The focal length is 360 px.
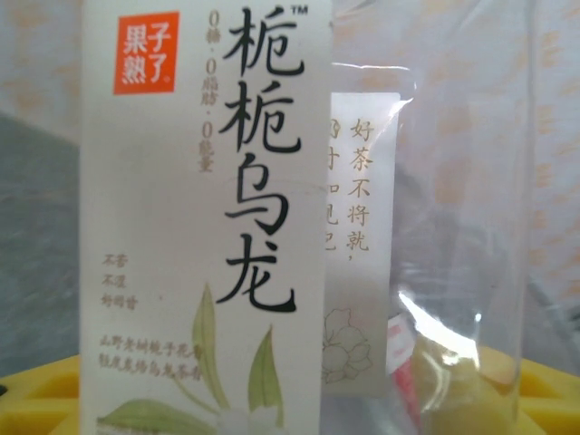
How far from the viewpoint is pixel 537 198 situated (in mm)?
548

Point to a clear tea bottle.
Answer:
(208, 227)

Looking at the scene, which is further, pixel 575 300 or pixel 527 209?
pixel 575 300

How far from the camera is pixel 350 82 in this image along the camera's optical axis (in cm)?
44.7

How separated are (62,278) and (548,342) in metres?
0.902

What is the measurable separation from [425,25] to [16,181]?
548 mm

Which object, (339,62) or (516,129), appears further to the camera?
(516,129)

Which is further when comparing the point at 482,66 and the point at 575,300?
the point at 575,300

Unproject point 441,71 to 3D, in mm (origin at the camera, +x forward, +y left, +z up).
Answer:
(441, -195, 183)

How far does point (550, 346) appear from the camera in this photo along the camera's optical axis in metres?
0.742

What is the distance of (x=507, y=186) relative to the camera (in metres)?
0.532

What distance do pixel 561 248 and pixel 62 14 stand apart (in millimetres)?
833

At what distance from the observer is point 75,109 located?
523mm

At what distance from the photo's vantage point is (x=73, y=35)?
0.454 m

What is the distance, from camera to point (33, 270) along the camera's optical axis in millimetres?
403

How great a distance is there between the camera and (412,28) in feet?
1.367

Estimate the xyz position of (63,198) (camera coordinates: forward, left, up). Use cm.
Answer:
(47.9, 30.0, 2.8)

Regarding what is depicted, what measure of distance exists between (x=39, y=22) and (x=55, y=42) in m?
0.025
